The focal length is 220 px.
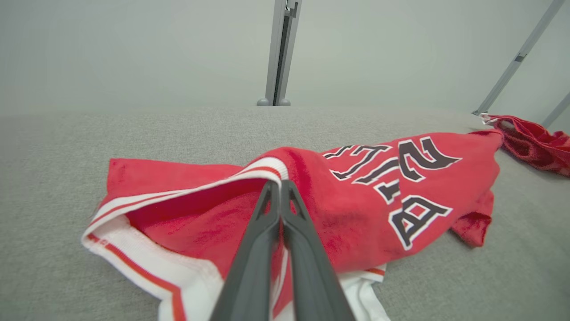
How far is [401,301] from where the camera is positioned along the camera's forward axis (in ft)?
0.520

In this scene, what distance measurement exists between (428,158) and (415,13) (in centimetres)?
70.5

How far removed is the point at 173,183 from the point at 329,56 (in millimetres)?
668

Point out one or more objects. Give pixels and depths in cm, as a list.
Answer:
- garment (356, 201): 12.3 cm

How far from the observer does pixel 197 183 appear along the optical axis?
16.6 centimetres

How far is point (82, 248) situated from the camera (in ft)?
0.487

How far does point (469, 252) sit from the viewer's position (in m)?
0.199

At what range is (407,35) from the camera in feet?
2.308

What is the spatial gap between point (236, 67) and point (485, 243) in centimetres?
65.1

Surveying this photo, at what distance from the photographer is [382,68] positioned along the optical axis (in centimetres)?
75.9

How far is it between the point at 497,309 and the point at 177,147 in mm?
339

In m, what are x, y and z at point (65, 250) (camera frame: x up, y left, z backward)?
(-0.058, 0.158, -0.145)

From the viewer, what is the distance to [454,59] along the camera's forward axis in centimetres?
81.7

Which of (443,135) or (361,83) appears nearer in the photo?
(443,135)

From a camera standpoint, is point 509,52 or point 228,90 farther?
point 509,52

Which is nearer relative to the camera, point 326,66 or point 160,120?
point 160,120

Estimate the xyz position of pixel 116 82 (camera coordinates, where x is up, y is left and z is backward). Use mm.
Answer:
(228, 452, -554)

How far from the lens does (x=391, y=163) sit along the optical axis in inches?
6.64
